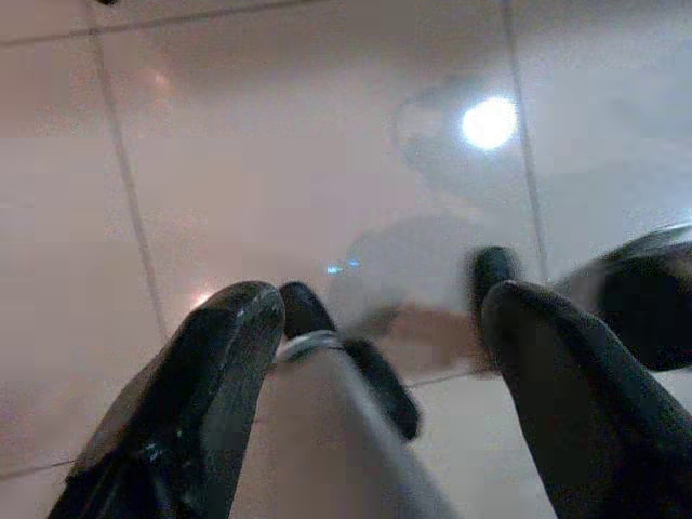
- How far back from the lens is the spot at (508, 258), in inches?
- The camera is 26 inches from the spot at (508, 258).
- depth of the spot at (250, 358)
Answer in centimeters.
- It's about 8 centimeters away.
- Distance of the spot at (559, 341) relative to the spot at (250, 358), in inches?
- 2 inches or so.
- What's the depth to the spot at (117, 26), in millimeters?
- About 585 millimeters from the camera.
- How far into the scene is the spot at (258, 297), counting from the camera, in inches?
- The spot at (258, 297) sits about 4 inches away.
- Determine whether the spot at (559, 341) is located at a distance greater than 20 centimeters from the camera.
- no
